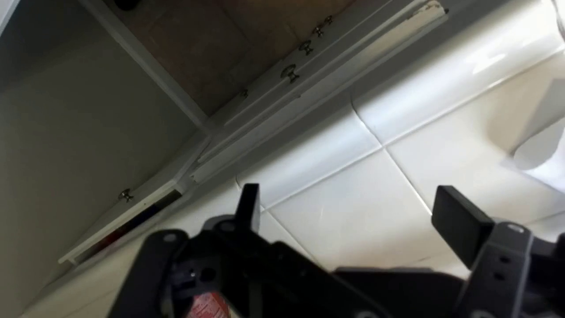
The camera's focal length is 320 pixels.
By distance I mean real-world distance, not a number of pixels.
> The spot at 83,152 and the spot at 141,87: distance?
About 41.4 centimetres.
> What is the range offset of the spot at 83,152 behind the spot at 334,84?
About 48.4 centimetres.
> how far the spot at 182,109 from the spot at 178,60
About 20.4 centimetres.
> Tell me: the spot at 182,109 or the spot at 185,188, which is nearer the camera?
The spot at 185,188.
